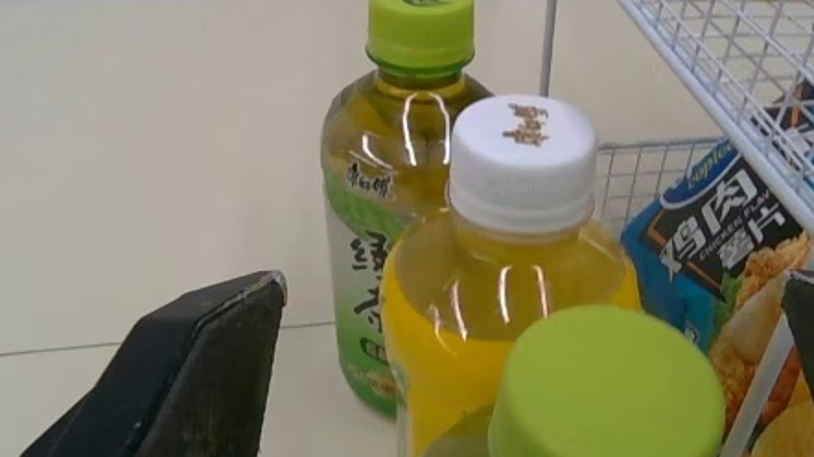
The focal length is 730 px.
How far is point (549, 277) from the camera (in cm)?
15.2
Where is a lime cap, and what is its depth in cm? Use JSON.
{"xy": [608, 419], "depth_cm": 7.8}
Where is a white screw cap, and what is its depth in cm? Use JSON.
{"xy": [522, 150], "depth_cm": 14.0}
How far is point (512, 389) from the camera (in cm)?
8.1
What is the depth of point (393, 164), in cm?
20.7
